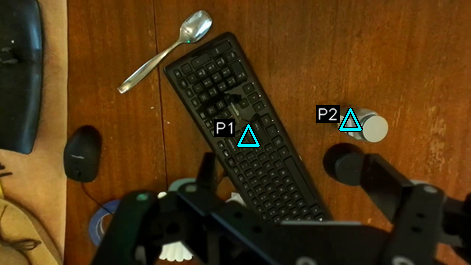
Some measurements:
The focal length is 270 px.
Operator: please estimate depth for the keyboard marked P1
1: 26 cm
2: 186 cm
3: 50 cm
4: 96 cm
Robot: 3
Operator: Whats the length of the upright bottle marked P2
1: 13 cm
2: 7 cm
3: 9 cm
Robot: 3
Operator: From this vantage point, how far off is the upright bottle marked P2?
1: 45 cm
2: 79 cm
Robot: 1
